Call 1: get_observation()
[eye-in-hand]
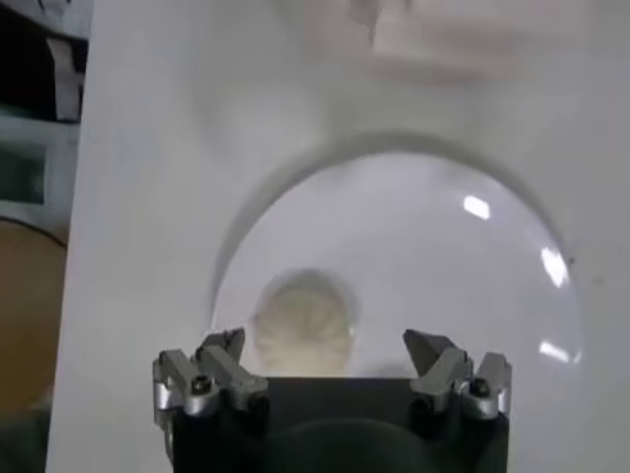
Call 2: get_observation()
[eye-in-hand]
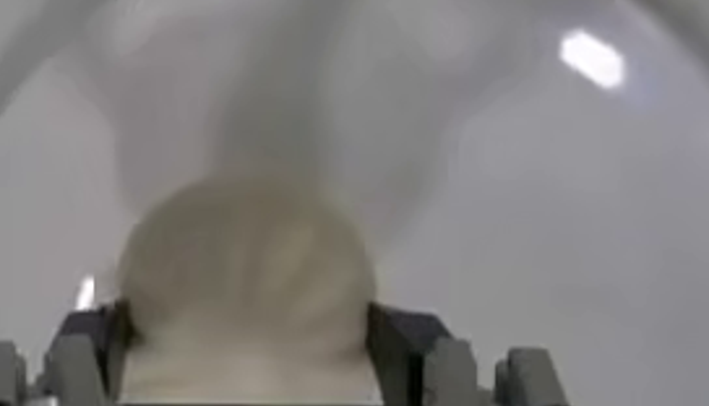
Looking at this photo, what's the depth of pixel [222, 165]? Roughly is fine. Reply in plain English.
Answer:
Along the camera's viewing axis, pixel [222, 165] is 11 in out.
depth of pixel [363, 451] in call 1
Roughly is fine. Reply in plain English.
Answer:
As far as I can tell, pixel [363, 451] in call 1 is 5 in from the camera.
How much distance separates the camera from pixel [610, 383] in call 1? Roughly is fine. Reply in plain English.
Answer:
As far as I can tell, pixel [610, 383] in call 1 is 15 in from the camera.
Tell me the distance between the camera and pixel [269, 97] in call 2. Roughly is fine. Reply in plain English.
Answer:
Pixel [269, 97] in call 2 sits 11 in from the camera.
